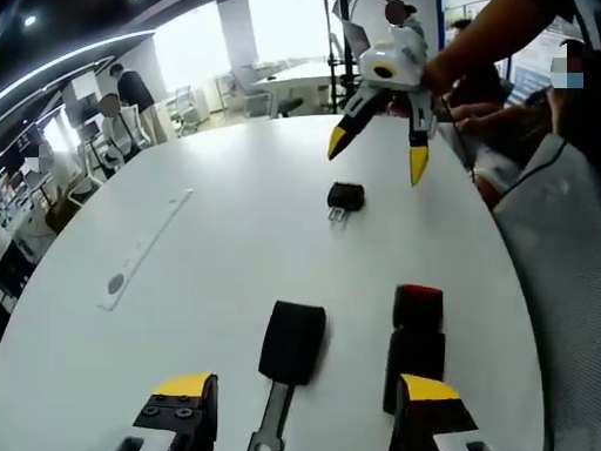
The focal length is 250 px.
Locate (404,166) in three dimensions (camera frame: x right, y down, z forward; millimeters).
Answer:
(203, -121, 452)

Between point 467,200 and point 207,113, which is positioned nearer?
point 467,200

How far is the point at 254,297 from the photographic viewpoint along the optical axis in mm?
279

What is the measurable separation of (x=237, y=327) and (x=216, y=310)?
3.8cm

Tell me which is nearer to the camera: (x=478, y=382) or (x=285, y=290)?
(x=478, y=382)

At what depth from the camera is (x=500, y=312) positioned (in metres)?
0.207

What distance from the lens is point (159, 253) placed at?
0.369m

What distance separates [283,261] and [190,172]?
0.416 metres

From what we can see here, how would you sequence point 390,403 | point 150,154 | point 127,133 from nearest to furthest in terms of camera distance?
point 390,403
point 150,154
point 127,133

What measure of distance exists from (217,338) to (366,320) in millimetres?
164

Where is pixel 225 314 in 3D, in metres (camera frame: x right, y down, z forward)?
(-0.087, 0.101, 0.267)

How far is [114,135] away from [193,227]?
8.365 ft

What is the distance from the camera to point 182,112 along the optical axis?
3.530 metres

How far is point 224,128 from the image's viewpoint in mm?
818

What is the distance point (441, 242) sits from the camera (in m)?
0.299

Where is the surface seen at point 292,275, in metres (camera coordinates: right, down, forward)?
(-0.009, 0.060, 0.296)

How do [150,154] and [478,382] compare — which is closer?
[478,382]

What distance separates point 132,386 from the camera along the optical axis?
0.198 m

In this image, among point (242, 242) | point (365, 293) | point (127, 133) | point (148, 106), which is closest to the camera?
point (365, 293)

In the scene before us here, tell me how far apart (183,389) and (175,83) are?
5378 millimetres

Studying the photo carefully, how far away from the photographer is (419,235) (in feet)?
1.034

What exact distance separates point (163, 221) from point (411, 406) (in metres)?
0.490

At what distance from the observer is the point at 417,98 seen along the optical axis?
0.873 ft
